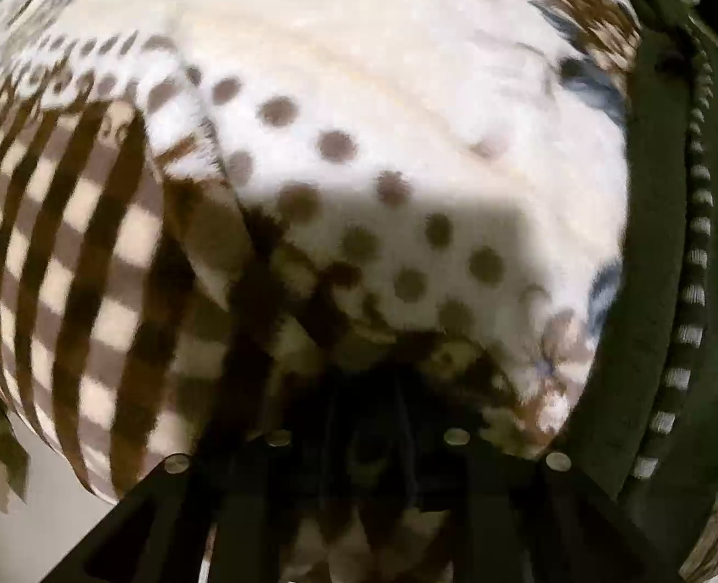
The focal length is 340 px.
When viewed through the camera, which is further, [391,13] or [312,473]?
[391,13]

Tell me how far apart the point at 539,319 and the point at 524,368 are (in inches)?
0.64

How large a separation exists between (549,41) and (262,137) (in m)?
0.143

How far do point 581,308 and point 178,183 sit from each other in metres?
0.132

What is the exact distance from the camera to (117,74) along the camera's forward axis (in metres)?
0.078

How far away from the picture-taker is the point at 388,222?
9.0 cm

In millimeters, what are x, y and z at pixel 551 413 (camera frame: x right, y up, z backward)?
(65, -42, -96)

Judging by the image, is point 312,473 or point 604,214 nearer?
point 312,473

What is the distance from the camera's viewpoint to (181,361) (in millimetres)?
83

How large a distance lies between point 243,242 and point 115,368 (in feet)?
0.187

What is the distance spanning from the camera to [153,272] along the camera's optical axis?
83mm

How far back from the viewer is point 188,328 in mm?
84

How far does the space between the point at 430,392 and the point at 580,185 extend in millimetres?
93

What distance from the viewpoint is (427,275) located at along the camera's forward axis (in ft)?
0.299

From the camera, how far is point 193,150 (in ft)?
0.259

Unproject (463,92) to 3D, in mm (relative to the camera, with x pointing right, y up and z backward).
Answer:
(35, 68, -97)

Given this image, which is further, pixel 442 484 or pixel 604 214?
pixel 604 214

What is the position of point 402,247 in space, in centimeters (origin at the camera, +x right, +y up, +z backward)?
(1.2, 1.2, -9.0)

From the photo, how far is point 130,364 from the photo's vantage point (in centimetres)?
8.1

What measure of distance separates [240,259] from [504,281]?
0.245ft

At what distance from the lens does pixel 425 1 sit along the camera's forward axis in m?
0.100
